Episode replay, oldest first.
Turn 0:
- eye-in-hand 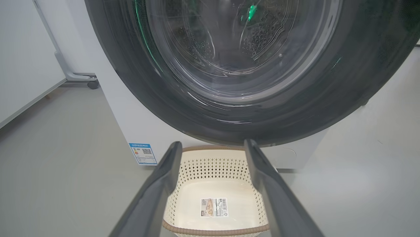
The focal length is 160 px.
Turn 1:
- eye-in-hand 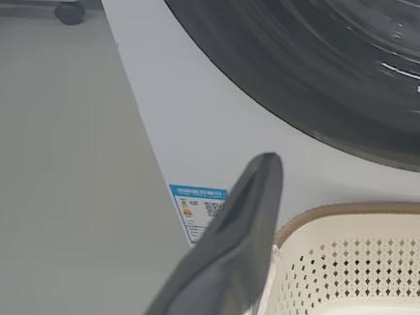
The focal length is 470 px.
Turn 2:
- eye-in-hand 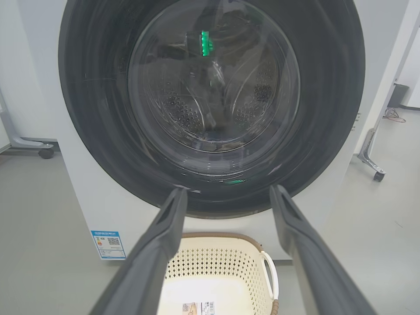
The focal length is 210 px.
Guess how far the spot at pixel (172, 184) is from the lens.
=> 42.9cm
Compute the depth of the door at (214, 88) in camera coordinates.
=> 40.1cm
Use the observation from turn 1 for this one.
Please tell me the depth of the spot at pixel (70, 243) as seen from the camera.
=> 61.9cm
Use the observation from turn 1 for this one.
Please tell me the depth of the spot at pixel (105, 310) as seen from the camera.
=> 56.4cm
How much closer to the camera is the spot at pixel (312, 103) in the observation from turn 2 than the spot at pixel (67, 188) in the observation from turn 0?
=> 7.0cm
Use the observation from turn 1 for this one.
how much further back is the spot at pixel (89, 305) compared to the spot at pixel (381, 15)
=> 21.6cm
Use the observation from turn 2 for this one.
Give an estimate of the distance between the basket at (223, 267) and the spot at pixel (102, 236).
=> 30.4cm
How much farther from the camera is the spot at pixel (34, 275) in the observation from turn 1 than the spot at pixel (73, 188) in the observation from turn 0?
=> 15.3cm
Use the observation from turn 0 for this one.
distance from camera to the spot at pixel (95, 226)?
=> 39.1cm
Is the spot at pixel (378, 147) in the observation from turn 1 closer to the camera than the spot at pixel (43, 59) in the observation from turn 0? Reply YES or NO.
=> YES
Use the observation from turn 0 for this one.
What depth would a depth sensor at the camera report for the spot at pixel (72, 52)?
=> 91.6cm
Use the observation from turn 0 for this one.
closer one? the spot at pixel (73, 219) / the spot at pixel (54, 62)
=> the spot at pixel (73, 219)
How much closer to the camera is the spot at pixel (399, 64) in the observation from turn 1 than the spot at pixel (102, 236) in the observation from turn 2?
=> 15.4cm
